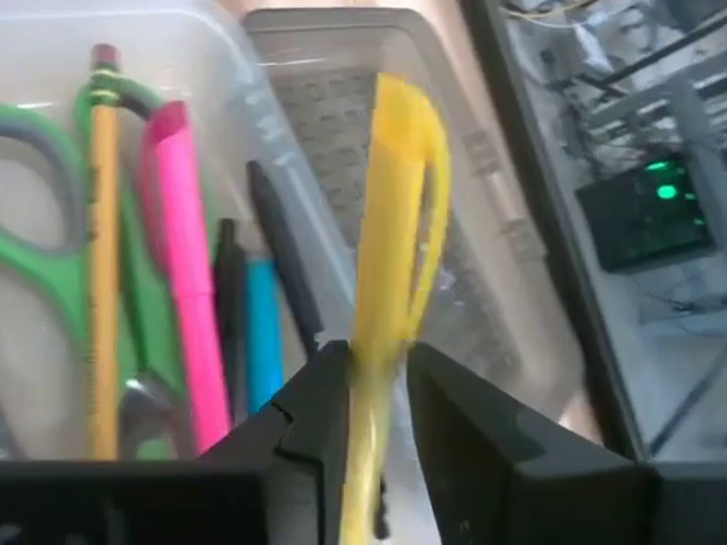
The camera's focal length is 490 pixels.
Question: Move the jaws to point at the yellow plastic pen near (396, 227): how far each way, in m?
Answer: right: 0.001 m; up: 0.032 m

